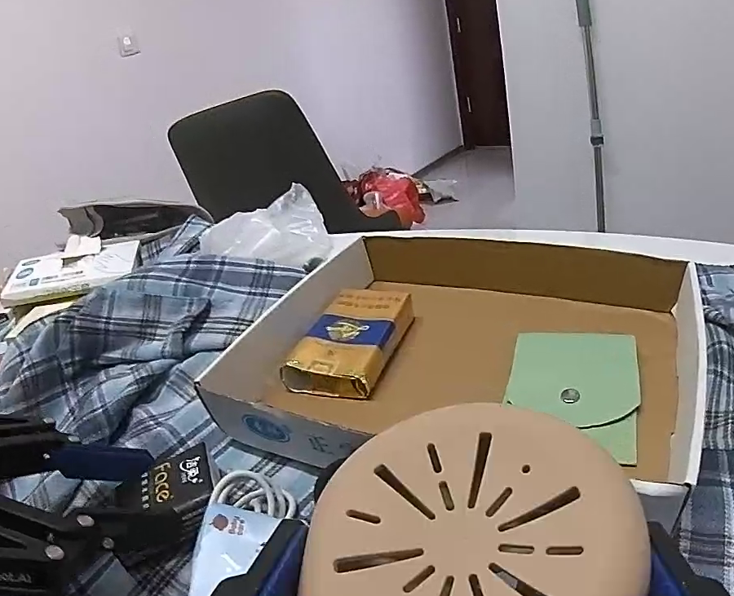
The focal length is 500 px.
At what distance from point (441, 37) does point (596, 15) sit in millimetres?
2968

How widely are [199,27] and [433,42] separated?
2.271m

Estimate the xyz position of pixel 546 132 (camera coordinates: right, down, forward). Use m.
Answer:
(0.472, -0.477, 1.281)

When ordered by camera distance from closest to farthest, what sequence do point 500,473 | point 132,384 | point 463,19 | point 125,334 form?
point 500,473 < point 132,384 < point 125,334 < point 463,19

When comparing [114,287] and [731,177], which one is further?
[731,177]

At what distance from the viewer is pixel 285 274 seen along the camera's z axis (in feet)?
1.312

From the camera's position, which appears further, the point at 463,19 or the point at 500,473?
the point at 463,19

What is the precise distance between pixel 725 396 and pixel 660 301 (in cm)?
8.6

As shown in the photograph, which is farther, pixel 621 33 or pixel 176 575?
pixel 621 33

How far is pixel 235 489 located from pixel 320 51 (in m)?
2.772

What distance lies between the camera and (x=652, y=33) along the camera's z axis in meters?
0.999

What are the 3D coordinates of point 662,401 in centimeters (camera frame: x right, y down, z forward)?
(15.0, 4.9, 22.0)

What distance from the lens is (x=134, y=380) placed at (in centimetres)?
33.0

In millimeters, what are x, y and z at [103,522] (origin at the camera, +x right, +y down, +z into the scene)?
(-117, 86, 176)

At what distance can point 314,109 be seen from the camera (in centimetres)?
260.2

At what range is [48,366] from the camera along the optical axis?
0.345 m

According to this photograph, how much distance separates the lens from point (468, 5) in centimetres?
354.9

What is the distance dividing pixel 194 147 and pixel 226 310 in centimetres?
81.9

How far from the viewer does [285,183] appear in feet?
3.431

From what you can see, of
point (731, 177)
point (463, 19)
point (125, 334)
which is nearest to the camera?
point (125, 334)

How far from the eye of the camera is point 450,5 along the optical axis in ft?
11.904

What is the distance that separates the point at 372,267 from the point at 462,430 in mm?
284

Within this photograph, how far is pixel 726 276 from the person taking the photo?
0.316 metres
